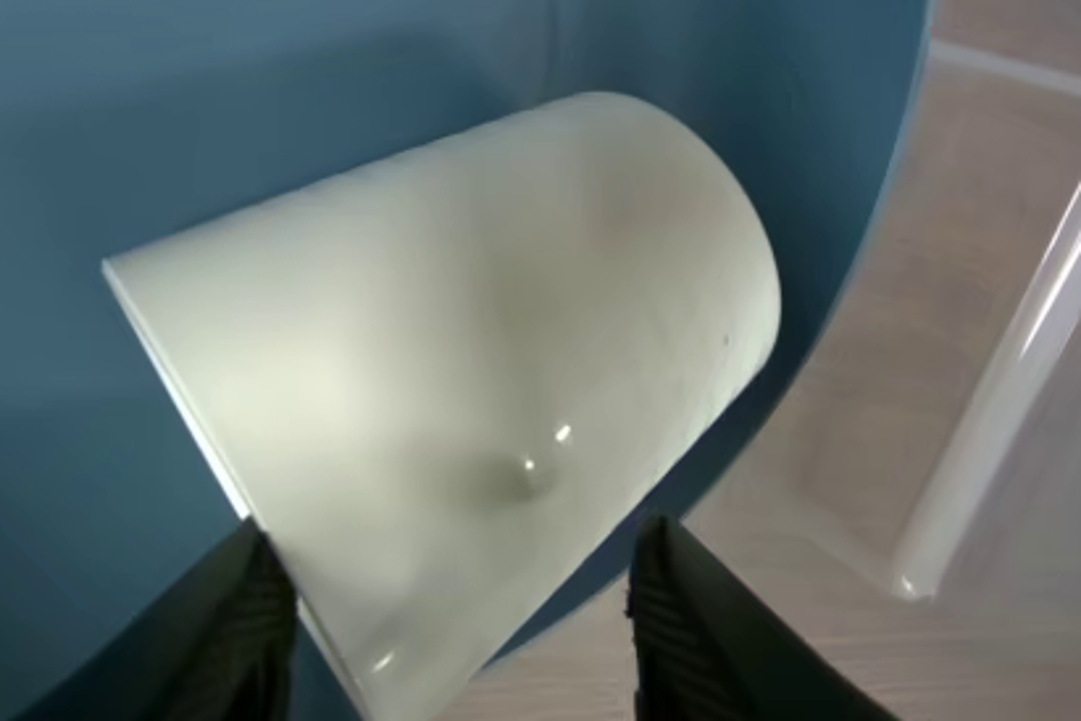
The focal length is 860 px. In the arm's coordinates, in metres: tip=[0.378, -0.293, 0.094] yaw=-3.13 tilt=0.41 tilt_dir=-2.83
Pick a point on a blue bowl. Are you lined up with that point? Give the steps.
Blue bowl: at (43, 9)
Spot straight below the gripper: (455, 541)
Gap right in the picture ≈ -0.038 m
Gap up in the picture ≈ 0.054 m
Picture right, in the arm's axes = (cos(yaw), sin(yaw)) = (cos(-3.13), sin(-3.13)) = (-1.000, -0.012)
Picture up, in the arm's axes = (-sin(yaw), cos(yaw)) = (0.012, -1.000)
Move = gap right * picture right + gap up * picture up = -0.038 * (-1.000, -0.012) + 0.054 * (0.012, -1.000) = (0.039, -0.054) m
Target = tip + move = (0.378, -0.293) + (0.039, -0.054) = (0.417, -0.347) m
Distance to move = sqrt(0.039^2 + (-0.054)^2) = 0.067 m
Lined up (within 0.02 m)? 0.067 >= 0.02, so no
